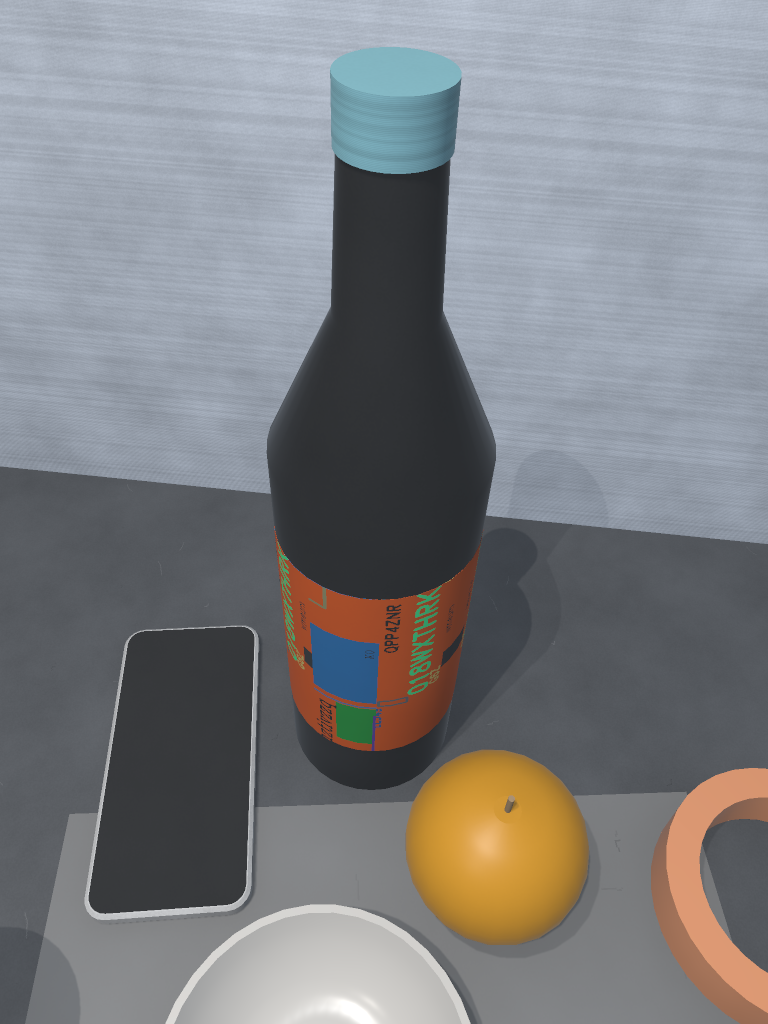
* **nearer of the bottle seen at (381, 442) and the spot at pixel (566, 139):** The bottle seen at (381, 442)
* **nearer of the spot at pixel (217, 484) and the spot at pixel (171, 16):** The spot at pixel (171, 16)
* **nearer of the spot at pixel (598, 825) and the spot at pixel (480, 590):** The spot at pixel (598, 825)
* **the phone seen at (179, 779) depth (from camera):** 0.375 metres
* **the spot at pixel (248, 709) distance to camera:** 0.400 metres
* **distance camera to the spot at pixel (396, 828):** 0.371 metres
